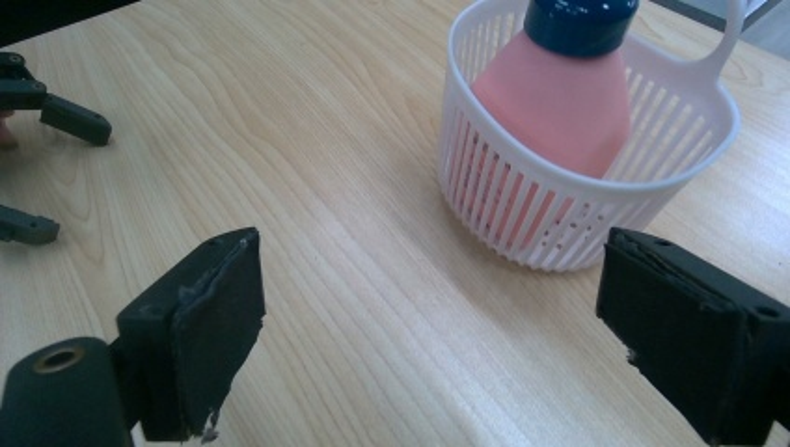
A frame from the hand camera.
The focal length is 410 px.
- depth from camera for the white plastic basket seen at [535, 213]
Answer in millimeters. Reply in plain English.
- I'd estimate 177 millimetres.
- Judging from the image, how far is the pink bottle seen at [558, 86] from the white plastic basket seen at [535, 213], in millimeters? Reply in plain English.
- Estimated: 53 millimetres.
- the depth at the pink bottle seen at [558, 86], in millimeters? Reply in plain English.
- Its depth is about 159 millimetres.
